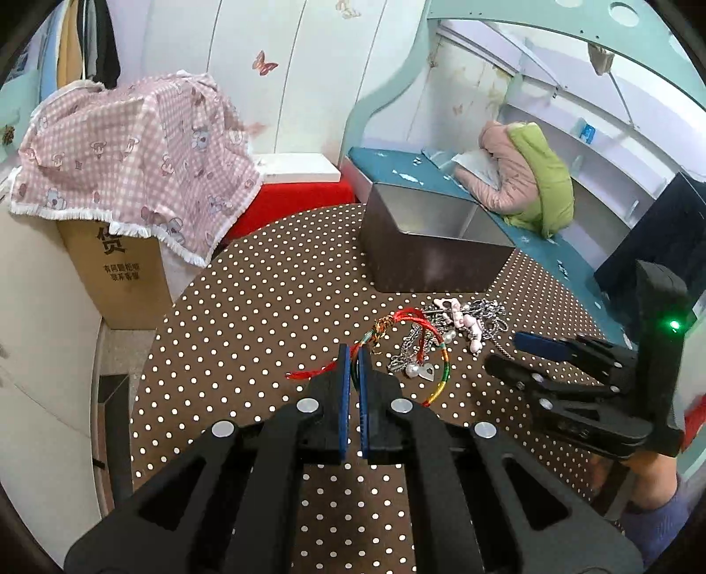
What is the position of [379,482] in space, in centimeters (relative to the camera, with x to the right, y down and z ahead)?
(1.6, 12.2, 13.4)

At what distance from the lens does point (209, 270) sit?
0.226 m

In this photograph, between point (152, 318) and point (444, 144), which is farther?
point (444, 144)

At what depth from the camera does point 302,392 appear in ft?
0.558

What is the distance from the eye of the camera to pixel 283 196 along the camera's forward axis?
3.705ft

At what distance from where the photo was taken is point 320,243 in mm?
286

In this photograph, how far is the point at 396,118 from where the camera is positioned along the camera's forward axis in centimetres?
136.5

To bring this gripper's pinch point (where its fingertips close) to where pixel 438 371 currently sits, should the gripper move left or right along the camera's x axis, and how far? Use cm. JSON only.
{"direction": "right", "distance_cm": 6.9}

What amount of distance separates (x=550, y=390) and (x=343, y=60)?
1501 millimetres

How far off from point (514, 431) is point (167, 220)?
2.525 feet

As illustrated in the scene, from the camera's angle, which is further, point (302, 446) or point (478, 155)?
point (478, 155)

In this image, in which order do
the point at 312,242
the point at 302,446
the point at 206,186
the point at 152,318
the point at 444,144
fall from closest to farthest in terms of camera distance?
1. the point at 302,446
2. the point at 312,242
3. the point at 152,318
4. the point at 206,186
5. the point at 444,144

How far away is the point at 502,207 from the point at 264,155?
1237 mm

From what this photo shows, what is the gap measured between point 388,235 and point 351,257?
0.063 meters

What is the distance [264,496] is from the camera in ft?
0.131

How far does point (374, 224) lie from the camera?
257mm

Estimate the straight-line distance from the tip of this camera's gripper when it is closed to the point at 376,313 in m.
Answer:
0.106

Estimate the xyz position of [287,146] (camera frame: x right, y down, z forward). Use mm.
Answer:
(-350, -735, 1293)

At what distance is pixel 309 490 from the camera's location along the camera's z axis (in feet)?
0.404

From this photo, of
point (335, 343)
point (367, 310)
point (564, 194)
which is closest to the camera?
point (335, 343)

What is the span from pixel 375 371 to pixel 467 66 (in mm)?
1923

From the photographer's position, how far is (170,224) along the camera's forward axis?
1.876 ft

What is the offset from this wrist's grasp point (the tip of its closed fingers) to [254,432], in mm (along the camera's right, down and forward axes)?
(-28, 8, -64)

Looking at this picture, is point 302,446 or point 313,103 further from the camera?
point 313,103

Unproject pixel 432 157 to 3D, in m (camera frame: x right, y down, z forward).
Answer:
(0.509, -0.810, 1.550)

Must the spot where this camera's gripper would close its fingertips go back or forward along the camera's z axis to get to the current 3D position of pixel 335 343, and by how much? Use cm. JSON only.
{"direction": "forward", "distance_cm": 7.3}

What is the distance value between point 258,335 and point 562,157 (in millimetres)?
1878
